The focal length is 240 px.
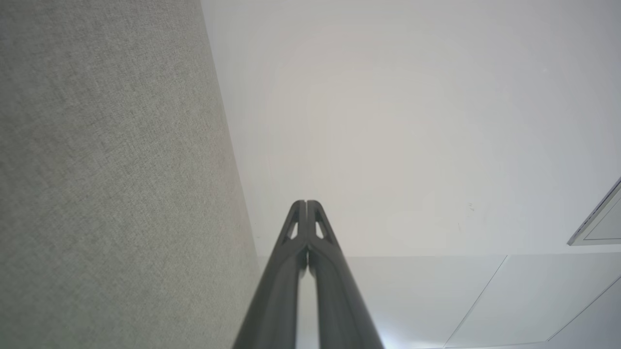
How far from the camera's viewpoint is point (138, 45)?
17.8cm

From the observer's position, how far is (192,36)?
0.871 ft

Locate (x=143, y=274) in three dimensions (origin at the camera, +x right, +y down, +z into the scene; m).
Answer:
(-0.126, 0.082, 0.178)

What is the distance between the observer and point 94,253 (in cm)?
14.0

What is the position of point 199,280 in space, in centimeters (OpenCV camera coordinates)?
(-11.8, 12.3, 25.5)

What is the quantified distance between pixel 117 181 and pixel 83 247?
0.04 metres

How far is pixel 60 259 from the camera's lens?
12.1cm

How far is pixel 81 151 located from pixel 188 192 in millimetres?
113

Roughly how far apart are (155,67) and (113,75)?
4.9 centimetres

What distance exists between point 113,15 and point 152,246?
170 mm

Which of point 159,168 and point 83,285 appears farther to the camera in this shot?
point 159,168

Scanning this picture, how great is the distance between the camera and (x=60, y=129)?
0.12 meters

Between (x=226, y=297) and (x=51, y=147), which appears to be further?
(x=226, y=297)

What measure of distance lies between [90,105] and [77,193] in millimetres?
53

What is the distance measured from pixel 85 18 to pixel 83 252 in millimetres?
139

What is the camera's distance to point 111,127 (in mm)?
153

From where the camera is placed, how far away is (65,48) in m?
0.12

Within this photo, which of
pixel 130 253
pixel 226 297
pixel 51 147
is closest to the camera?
pixel 51 147

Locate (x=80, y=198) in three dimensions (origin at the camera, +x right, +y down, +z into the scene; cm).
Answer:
(-13.2, 1.8, 13.2)

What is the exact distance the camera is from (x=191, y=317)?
0.781 feet

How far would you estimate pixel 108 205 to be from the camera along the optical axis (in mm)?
151

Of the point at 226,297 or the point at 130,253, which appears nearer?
the point at 130,253

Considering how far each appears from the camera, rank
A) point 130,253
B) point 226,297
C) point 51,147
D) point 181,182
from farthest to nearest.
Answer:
1. point 226,297
2. point 181,182
3. point 130,253
4. point 51,147
